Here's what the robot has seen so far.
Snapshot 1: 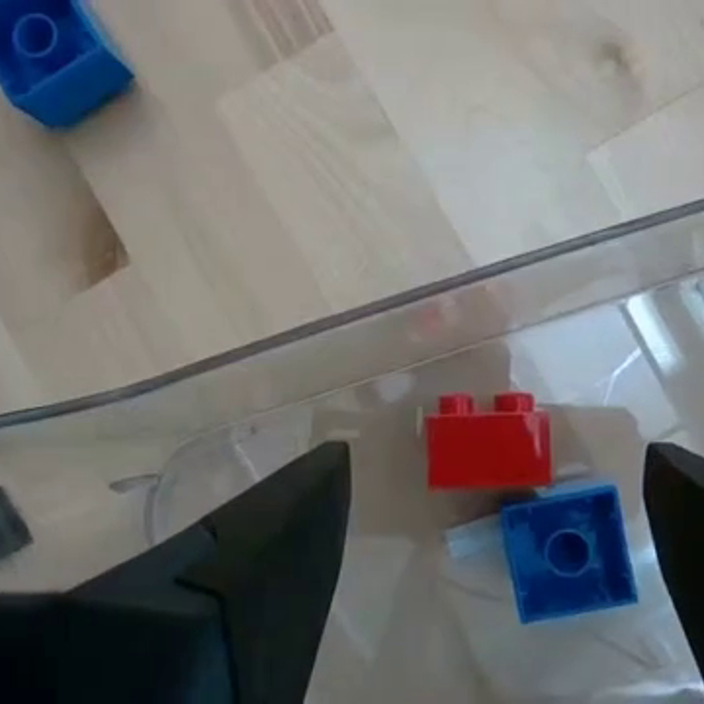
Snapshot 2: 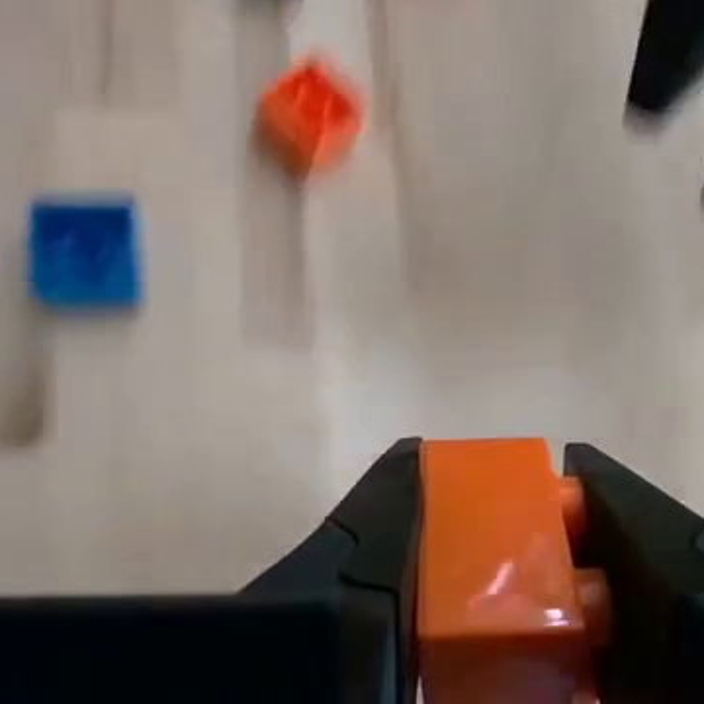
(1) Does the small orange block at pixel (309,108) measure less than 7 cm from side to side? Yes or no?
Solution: Yes
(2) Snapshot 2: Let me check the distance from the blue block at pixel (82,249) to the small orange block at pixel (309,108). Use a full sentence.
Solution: The real-world distance between the blue block at pixel (82,249) and the small orange block at pixel (309,108) is approximately 10.2 cm.
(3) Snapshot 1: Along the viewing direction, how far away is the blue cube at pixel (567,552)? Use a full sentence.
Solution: The blue cube at pixel (567,552) is at a depth of 17.3 cm.
